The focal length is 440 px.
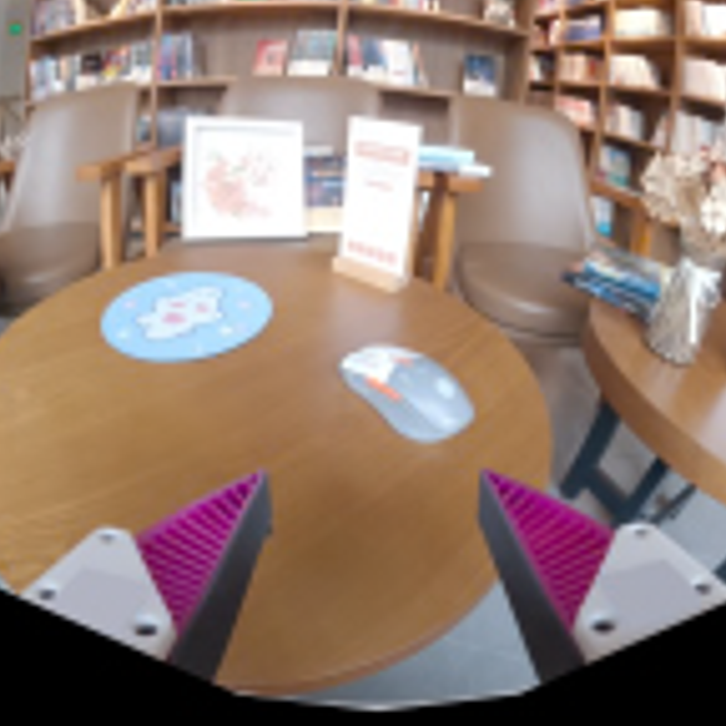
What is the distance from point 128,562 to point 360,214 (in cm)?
53.7

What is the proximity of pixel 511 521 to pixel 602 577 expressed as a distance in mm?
39

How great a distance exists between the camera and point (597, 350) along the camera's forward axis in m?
0.520

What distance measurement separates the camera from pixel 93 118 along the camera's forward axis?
3.138ft

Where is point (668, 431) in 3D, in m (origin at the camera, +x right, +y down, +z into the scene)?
(0.325, 0.084, 0.388)

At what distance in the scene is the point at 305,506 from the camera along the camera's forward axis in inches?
11.33

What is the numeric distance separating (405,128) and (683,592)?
521 mm

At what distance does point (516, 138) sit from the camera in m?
1.084

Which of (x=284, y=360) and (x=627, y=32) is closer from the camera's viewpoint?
(x=284, y=360)

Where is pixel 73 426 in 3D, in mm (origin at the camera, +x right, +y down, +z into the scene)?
(-241, 60, 307)

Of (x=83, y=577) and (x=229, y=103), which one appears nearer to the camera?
(x=83, y=577)

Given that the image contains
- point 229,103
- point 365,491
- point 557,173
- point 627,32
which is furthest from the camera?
point 627,32

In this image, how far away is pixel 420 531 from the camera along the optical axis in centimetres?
27.7

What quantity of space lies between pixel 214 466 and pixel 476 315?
367 mm

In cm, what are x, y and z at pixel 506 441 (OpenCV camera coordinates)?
(12.0, 6.8, 35.7)

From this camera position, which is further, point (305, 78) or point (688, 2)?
point (688, 2)

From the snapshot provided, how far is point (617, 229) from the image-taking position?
2645mm

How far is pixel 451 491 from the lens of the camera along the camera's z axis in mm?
309

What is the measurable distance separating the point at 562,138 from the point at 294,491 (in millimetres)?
1267

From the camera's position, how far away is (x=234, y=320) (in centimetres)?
47.2

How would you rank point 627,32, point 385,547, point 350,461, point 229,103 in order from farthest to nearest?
point 627,32, point 229,103, point 350,461, point 385,547

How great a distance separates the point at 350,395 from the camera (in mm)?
391

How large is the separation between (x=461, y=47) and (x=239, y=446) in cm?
224.9
